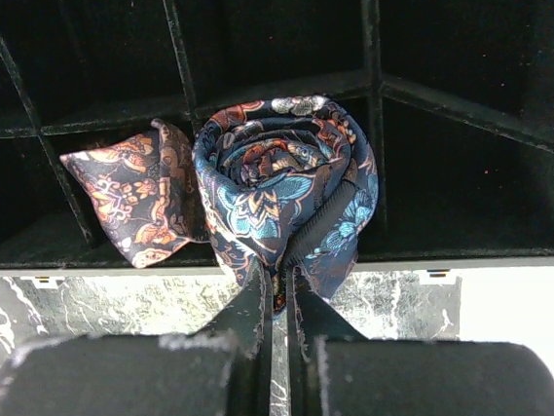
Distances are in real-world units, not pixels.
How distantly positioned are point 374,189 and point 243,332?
0.272 feet

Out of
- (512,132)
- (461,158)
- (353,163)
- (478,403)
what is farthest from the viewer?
(461,158)

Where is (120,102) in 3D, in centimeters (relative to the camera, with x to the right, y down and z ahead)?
(-9.5, -6.4, 23.4)

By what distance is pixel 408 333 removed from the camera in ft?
0.946

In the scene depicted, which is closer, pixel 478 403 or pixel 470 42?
pixel 478 403

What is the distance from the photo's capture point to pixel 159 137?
7.10 inches

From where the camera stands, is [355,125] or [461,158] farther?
[461,158]

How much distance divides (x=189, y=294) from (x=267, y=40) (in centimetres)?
20.3

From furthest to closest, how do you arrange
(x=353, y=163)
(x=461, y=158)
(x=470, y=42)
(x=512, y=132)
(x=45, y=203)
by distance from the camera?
(x=45, y=203), (x=461, y=158), (x=470, y=42), (x=512, y=132), (x=353, y=163)

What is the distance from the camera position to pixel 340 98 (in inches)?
6.61

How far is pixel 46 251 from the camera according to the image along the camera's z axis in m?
0.239

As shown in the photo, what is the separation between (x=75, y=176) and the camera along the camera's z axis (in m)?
0.195

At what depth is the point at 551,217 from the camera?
0.179 meters

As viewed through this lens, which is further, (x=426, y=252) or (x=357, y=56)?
(x=357, y=56)

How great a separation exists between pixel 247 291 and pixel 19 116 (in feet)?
0.659

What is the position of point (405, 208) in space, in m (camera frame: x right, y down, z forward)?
(0.073, 0.000, 0.216)

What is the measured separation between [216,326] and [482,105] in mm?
197

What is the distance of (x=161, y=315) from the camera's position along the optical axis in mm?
329

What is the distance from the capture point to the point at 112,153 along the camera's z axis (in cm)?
17.5

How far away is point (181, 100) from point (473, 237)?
0.167 meters

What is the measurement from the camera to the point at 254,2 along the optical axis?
20.6 centimetres

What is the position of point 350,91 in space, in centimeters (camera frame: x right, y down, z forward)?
(3.2, -5.1, 16.6)

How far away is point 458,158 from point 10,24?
0.245 m
